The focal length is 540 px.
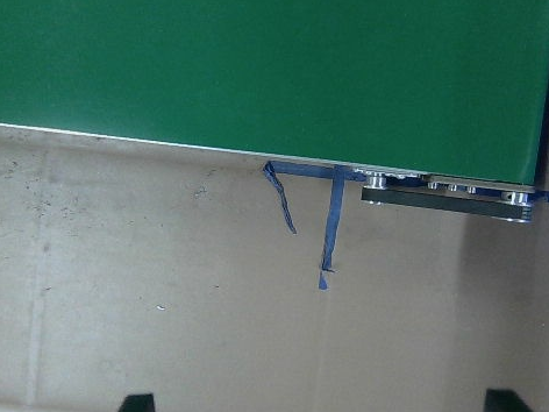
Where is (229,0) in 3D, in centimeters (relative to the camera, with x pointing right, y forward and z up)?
(-3.2, 38.3, 14.5)

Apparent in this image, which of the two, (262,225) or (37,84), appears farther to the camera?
(262,225)

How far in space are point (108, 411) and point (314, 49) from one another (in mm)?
353

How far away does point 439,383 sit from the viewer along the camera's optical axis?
0.474 metres

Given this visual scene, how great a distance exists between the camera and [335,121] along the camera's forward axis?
387 mm

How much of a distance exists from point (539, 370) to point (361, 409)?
160 millimetres

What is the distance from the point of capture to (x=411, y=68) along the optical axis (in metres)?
0.386

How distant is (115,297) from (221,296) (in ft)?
0.300

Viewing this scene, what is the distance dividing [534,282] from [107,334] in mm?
373

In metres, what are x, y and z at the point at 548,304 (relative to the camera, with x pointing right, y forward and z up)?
(0.238, 0.468, -0.085)

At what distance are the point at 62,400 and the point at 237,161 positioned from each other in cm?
26.2

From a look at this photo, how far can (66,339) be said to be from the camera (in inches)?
18.56

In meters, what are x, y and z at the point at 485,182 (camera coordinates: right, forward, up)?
(0.151, 0.385, 0.017)

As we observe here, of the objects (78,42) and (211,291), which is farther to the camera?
(211,291)

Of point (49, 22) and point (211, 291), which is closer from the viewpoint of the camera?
point (49, 22)

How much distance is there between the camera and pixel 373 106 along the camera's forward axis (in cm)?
38.7

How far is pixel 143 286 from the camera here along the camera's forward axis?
467mm

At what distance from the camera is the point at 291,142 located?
388 millimetres

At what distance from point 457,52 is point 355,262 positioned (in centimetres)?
18.7

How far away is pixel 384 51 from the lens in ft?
1.264

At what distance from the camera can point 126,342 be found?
0.472 meters
